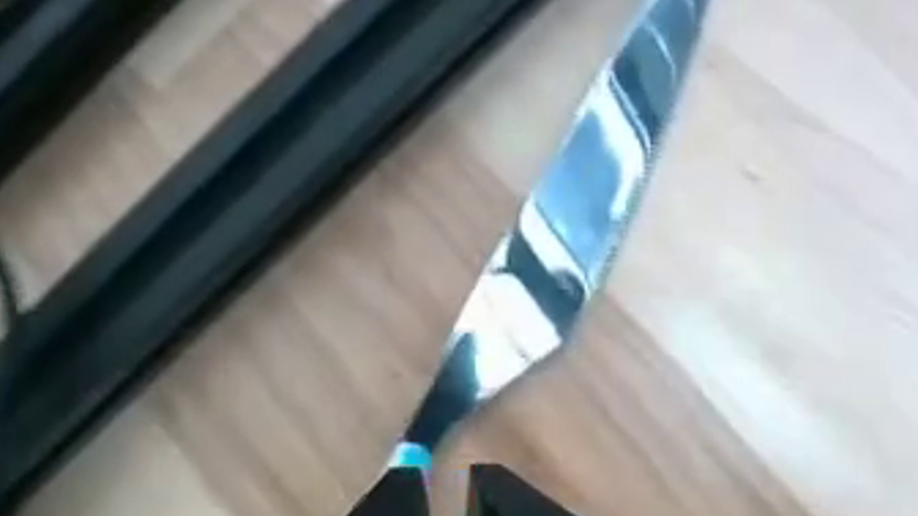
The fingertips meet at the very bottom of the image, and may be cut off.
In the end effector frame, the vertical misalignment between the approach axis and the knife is 3.0 centimeters up.
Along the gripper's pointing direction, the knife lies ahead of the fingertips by 6.8 centimeters.
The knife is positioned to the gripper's right.
